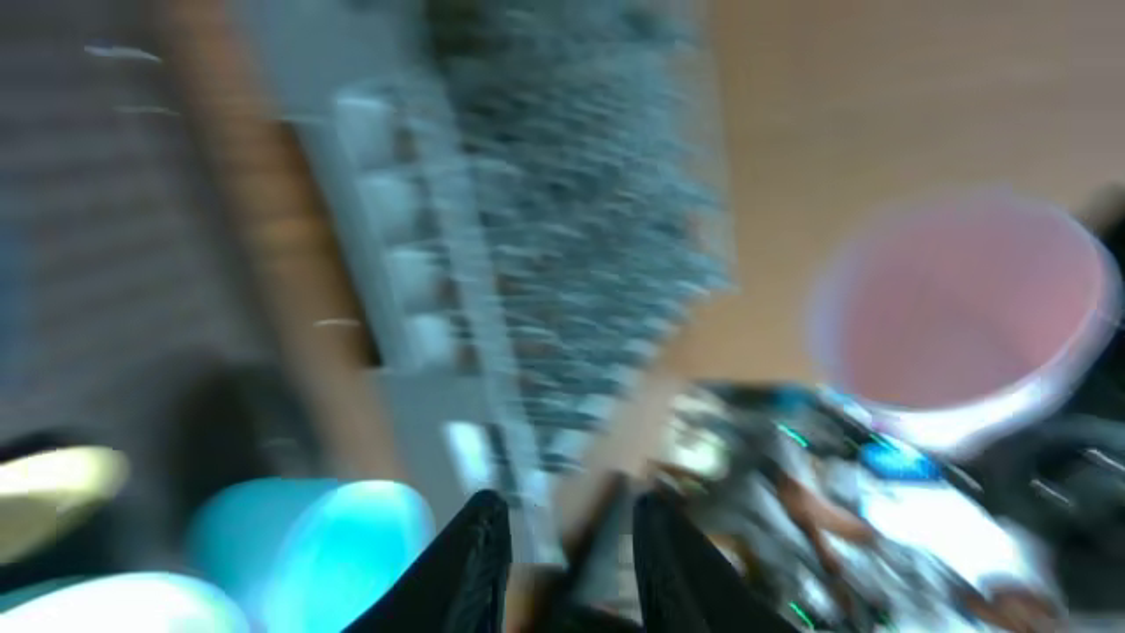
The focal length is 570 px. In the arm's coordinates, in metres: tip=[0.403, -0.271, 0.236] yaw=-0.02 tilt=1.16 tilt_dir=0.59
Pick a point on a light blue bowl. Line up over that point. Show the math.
Light blue bowl: pixel (268, 526)
Where the gripper would land: left of the picture
Error right in the picture ≈ 0.073 m
Error up in the picture ≈ -0.043 m
Picture right, in the arm's axes = (cos(yaw), sin(yaw)) = (cos(-0.02), sin(-0.02)) = (1.000, -0.020)
Picture up, in the arm's axes = (-sin(yaw), cos(yaw)) = (0.020, 1.000)
Move = error right × picture right + error up × picture up = 0.073 × (1.000, -0.020) + (-0.043) × (0.020, 1.000) = (0.072, -0.044) m
Target = tip + move = (0.403, -0.271) + (0.072, -0.044) = (0.475, -0.315) m
Distance to move = √(0.072² + (-0.044)²) = 0.084 m
Lined up to begin with (within 0.02 m)? 0.084 ≥ 0.02, so no
